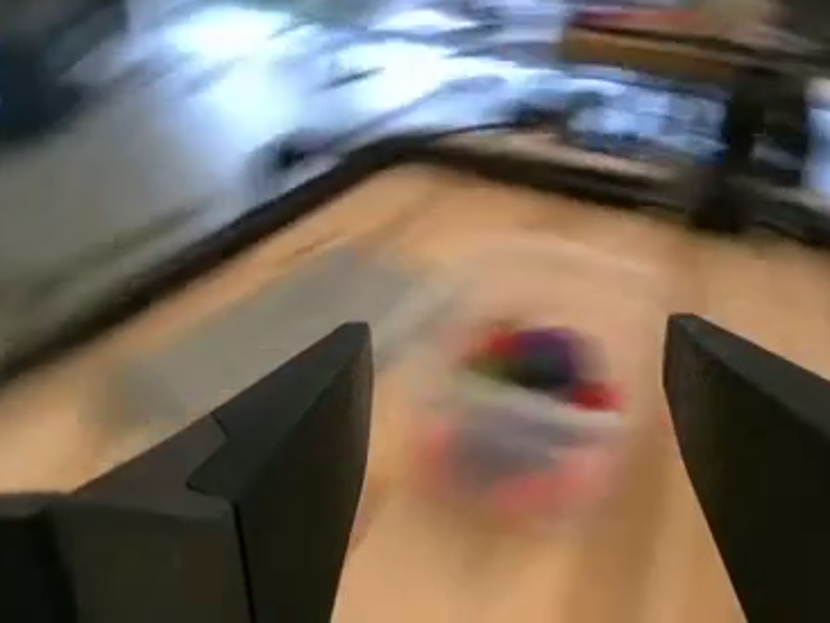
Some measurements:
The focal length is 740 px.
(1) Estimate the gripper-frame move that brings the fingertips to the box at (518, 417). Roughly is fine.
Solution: 2 cm right, then 15 cm down, then 20 cm forward
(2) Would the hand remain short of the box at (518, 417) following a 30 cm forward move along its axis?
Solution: no
